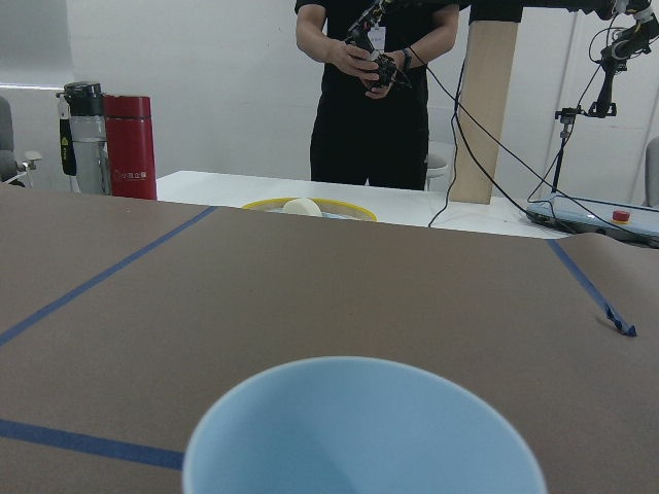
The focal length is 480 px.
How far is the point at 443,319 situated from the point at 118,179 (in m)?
0.538

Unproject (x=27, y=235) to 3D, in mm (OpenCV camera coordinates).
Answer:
(-306, -14, 482)

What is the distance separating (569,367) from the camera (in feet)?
0.983

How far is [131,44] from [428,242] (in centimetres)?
246.3

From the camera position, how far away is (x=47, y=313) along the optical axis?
335 millimetres

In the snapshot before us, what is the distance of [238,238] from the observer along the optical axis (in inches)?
19.88

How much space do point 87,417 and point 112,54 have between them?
268.7 centimetres

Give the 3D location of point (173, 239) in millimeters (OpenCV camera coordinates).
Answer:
(-161, -10, 492)

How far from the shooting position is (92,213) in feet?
1.842

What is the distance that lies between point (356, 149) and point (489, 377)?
1333mm

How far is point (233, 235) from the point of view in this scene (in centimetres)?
51.2

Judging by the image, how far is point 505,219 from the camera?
1.008 m

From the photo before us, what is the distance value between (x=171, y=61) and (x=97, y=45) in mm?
404

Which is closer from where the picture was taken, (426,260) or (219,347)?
(219,347)

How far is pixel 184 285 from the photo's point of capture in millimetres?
388

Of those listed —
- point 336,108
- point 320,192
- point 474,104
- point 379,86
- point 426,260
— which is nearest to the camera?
point 426,260

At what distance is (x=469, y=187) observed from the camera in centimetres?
111.7

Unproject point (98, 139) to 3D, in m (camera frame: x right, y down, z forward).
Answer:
(-0.364, -0.173, 0.752)

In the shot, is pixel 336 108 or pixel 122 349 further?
pixel 336 108

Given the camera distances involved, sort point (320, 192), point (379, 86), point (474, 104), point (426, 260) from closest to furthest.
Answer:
point (426, 260) < point (474, 104) < point (320, 192) < point (379, 86)

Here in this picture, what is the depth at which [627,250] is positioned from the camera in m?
0.516

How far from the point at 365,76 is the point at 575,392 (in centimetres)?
119.1
